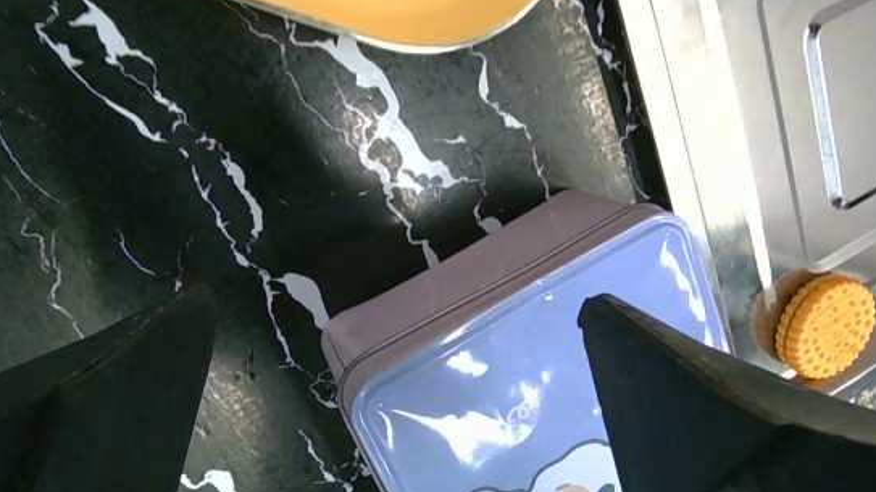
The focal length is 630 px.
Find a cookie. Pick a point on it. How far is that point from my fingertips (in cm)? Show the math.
Where the fingertips would meet: at (402, 303), depth: about 14.9 cm
Cookie: at (825, 328), depth: about 27.3 cm
Ahead = object depth - fingertip depth = 27.3 - 14.9 = 12.4 cm
Right of the fingertips: about 18.4 cm
Down from the fingertips: about 2.7 cm
Distance = sqrt(ahead^2 + right^2 + down^2) = sqrt(12.4^2 + 18.4^2 + 2.7^2) = 22.4 cm
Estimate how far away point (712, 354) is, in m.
0.10
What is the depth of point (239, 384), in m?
0.21
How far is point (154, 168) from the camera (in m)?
0.19
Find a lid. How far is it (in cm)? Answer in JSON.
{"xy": [481, 433], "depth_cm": 17.9}
